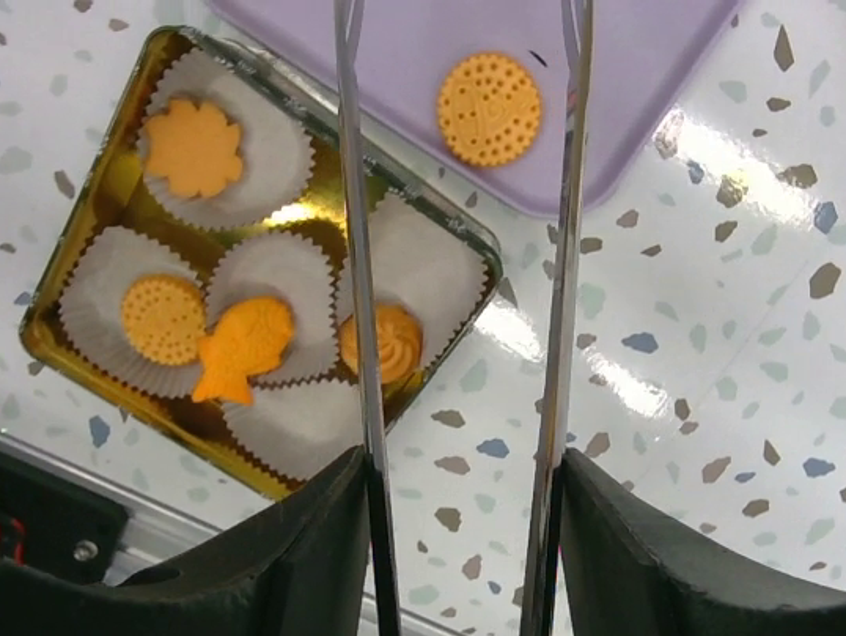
Measured sideways from the fingers, the position of the round dotted cookie @ column 491, row 98 is 0.011 m to the right.
Measured sideways from the fingers, the position of the lilac tray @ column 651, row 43 is 0.082 m to the right.
Measured sideways from the fingers, the position of the gold tin @ column 114, row 197 is 0.162 m to the left.
